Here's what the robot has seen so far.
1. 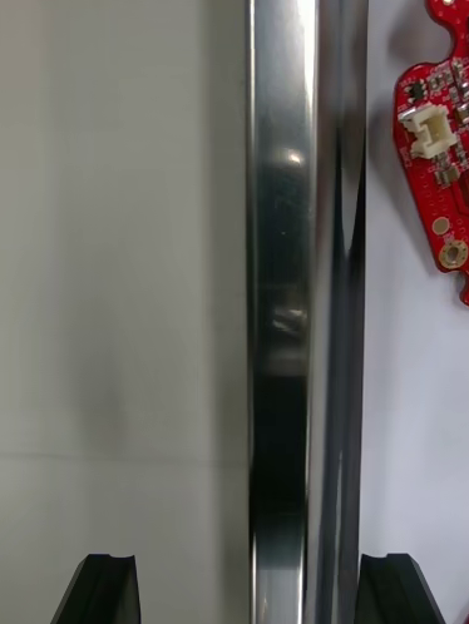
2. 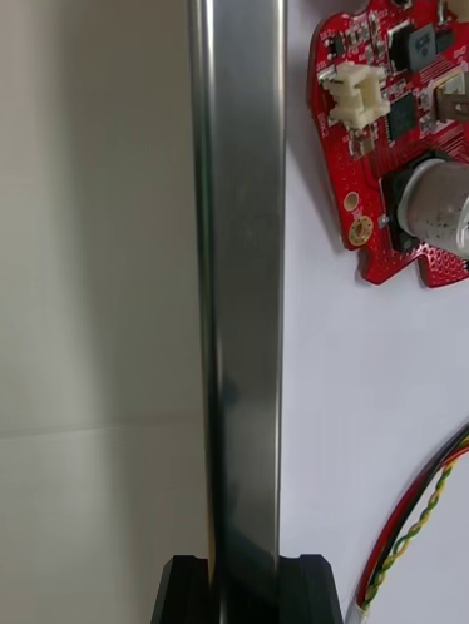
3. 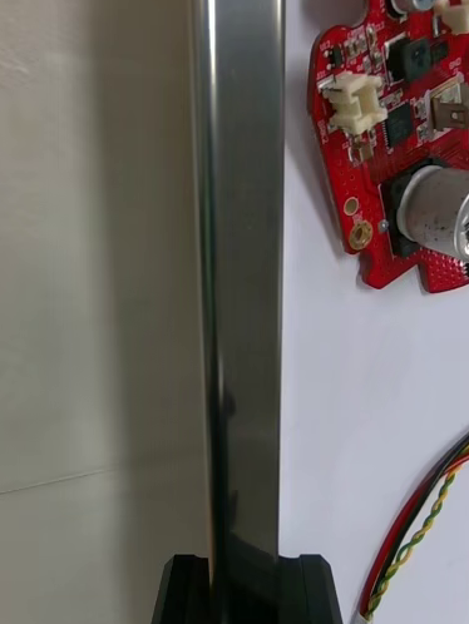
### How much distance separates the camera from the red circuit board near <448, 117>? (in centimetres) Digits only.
13.0

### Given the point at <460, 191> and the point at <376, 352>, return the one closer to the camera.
point at <460, 191>

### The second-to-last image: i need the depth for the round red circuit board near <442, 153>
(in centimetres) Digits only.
13.5

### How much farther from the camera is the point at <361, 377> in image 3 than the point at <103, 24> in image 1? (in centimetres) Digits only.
5.4

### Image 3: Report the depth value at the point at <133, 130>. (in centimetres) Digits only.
10.9

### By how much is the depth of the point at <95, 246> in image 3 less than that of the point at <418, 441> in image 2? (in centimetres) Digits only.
5.8

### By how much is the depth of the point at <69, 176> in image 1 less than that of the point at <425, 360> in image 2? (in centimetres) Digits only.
5.2

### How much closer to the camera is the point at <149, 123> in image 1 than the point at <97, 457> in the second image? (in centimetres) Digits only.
3.3

